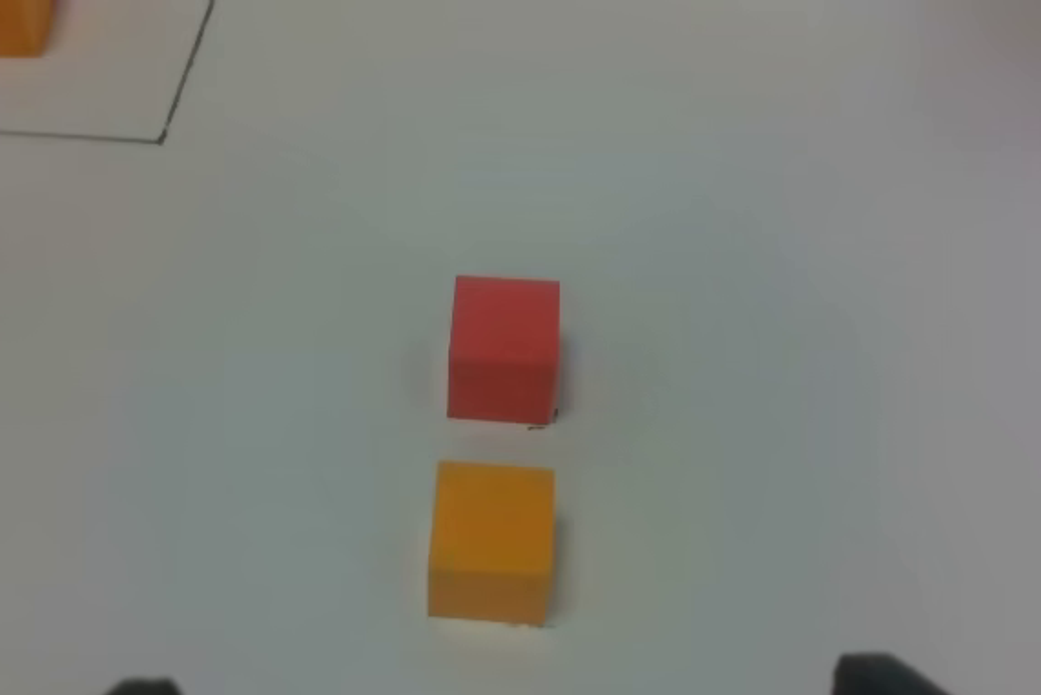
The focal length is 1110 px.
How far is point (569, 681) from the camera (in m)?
0.38
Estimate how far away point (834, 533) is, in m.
0.42
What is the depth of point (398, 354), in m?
0.46
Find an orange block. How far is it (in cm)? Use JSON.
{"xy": [491, 546], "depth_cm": 36.5}
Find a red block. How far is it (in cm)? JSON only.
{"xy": [504, 338], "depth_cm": 41.2}
